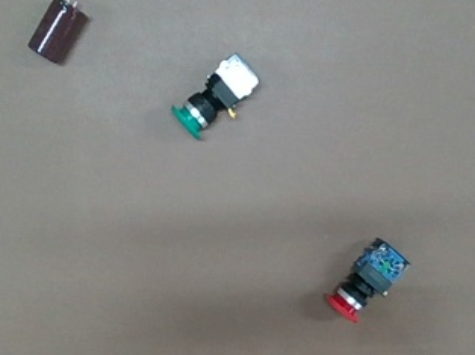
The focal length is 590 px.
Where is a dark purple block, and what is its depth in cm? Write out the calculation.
Position in the image: (58, 30)
Endpoints: (43, 57), (74, 1)
Size in the image = sqrt((74 - 43)**2 + (57 - 1)**2) = 64 px
Actual size ~ 5.5 cm
Distance = focal length * actual size / size in the image = 590 * 5.5 / 64 = 50.7 cm
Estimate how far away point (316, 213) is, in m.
0.56
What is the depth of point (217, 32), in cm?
53.0
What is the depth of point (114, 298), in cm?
57.3
